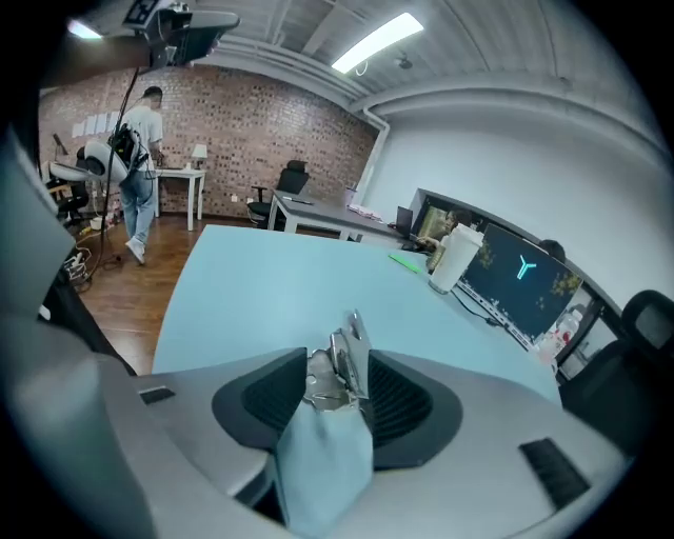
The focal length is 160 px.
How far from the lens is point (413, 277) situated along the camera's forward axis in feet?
1.38

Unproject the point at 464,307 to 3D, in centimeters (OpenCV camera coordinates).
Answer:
(34.9, 11.3, 35.8)

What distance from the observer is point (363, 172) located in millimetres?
2433

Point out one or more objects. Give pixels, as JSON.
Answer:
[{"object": "monitor", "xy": [521, 274]}]

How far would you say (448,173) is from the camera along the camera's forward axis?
1.52 m

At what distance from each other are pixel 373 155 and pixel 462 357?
2861mm

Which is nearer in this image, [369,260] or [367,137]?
[369,260]

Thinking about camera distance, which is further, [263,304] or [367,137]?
[367,137]

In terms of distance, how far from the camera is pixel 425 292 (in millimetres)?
358

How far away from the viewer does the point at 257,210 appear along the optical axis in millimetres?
1653

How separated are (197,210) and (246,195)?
2.449 ft

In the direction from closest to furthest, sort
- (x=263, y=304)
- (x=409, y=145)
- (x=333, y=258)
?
(x=263, y=304) → (x=333, y=258) → (x=409, y=145)

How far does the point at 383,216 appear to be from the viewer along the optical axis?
7.508ft

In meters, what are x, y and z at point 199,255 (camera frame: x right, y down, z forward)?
(-0.219, -0.018, 0.203)

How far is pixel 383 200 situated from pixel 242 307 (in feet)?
8.22

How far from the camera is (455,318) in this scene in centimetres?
29.2

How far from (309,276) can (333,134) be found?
109.66 inches

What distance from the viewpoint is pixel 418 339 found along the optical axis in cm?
20.4
